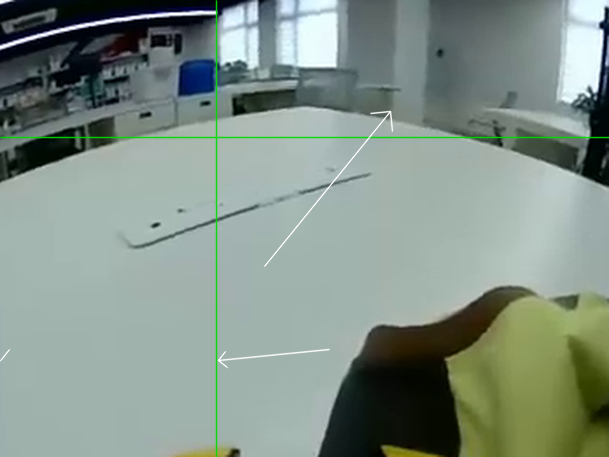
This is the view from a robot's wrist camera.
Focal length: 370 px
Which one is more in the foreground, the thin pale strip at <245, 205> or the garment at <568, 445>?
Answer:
the garment
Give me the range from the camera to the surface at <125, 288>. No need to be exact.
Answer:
9 inches
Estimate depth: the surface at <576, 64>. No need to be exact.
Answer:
130 inches
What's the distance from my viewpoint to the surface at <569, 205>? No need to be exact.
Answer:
16 inches
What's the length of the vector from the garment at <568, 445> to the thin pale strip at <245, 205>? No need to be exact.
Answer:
13 inches
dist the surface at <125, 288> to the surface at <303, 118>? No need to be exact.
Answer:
31 inches
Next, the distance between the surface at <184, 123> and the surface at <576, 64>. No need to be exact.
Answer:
175 inches
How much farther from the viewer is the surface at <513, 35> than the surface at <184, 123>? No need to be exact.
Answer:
61 inches
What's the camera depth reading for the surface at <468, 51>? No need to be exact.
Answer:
171 inches
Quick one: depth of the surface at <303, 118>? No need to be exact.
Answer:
37 inches
